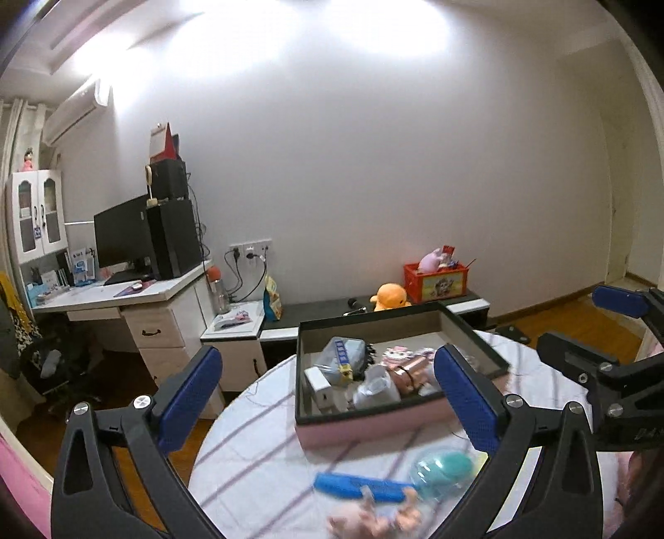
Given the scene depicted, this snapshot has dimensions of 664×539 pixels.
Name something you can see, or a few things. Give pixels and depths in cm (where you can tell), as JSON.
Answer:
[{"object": "round bench", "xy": [257, 440], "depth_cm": 26.6}, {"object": "blue comb", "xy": [359, 488], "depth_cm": 18.3}, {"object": "blue-and-gold bar", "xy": [343, 360], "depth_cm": 34.1}, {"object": "small pink toy", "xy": [374, 520]}]

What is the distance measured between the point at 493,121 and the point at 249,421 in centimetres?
196.0

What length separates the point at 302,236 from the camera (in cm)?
138.1

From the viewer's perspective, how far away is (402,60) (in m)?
1.099

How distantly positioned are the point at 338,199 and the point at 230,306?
857 mm

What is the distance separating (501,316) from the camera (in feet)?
5.205

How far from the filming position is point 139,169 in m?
1.211

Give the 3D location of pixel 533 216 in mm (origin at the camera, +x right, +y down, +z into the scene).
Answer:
(1538, -424, 1403)

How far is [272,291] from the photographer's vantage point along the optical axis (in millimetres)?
1292

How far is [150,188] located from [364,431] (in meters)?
1.296

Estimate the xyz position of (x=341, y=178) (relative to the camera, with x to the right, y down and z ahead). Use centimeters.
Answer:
(8.2, -50.6, 130.2)

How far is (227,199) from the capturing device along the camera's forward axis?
4.268ft

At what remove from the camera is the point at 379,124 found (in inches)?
48.13

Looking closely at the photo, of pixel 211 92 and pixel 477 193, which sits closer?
pixel 211 92

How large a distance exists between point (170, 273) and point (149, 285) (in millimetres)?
125

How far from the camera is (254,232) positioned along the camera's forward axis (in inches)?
53.61

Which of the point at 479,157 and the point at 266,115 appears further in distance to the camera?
the point at 479,157
